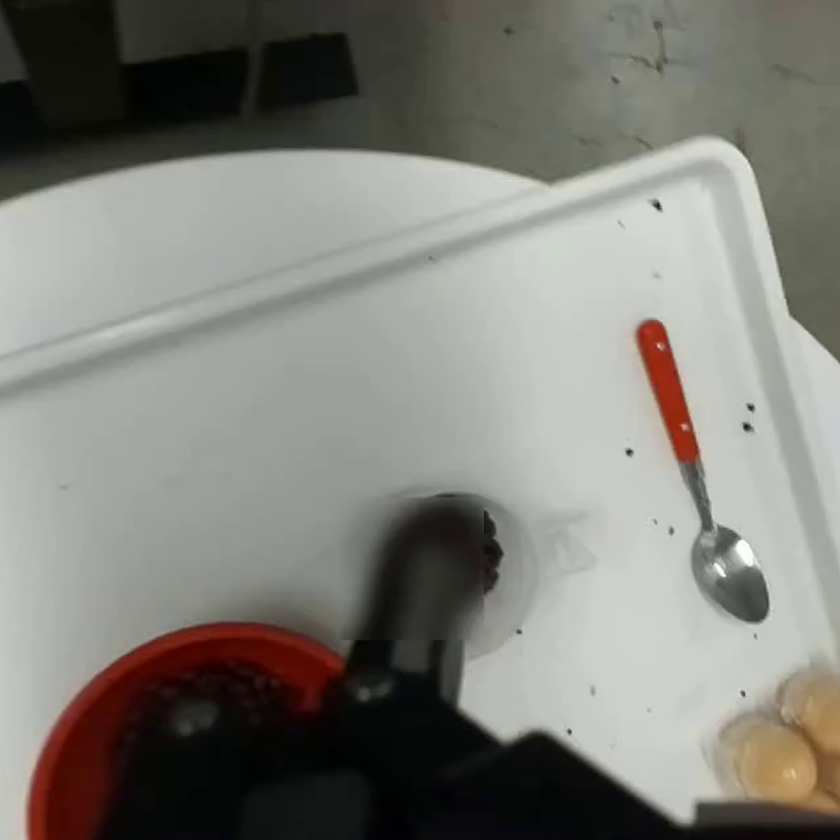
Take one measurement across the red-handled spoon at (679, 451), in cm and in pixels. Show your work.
Actual size ≈ 17.7 cm
Edges: (640, 353), (747, 621)
Apparent size = √((747 − 640)² + (621 − 353)²) = 289 px
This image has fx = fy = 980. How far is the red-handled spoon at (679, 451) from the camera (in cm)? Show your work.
Depth = focal length × actual size / apparent size = 980 × 17.7 / 289 = 60.0 cm
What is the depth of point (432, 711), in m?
0.11
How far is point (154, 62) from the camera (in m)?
1.11
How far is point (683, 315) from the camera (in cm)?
57.8
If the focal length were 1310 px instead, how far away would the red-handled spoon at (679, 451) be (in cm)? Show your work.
Depth = focal length × actual size / apparent size = 1310 × 17.7 / 289 = 80.2 cm
